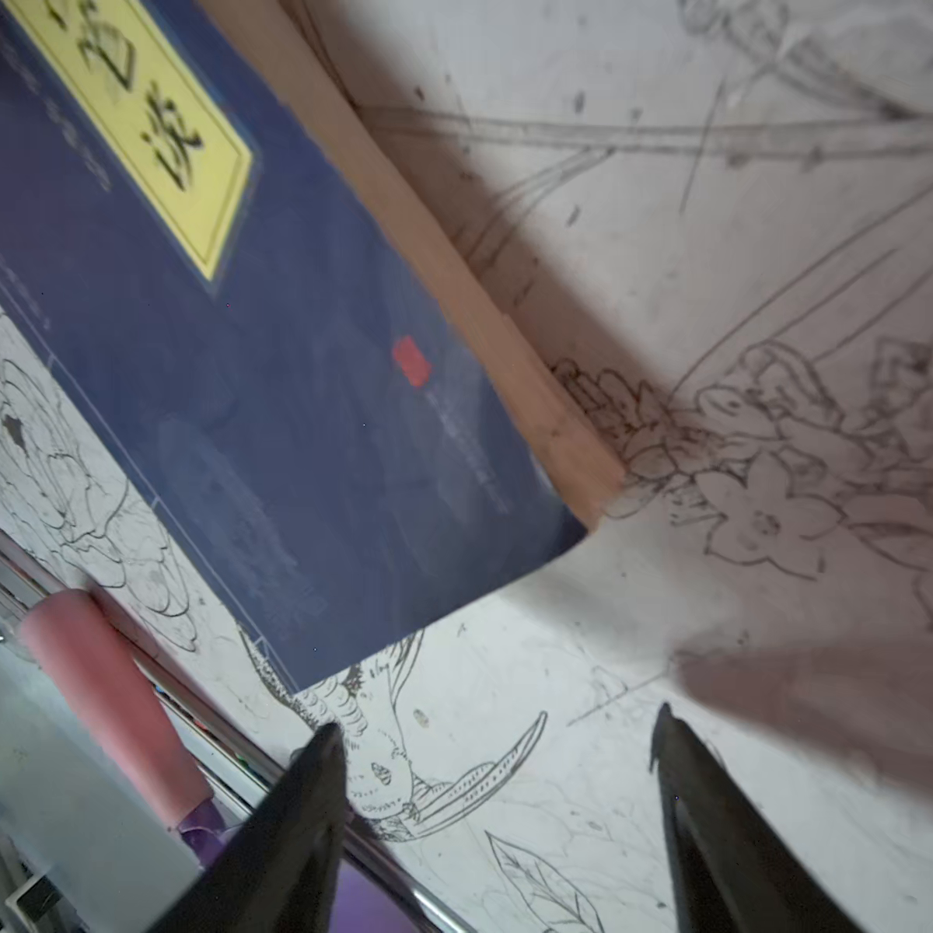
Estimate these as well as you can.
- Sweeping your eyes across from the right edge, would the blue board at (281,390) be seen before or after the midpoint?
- after
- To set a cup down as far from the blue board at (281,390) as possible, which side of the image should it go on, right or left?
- right
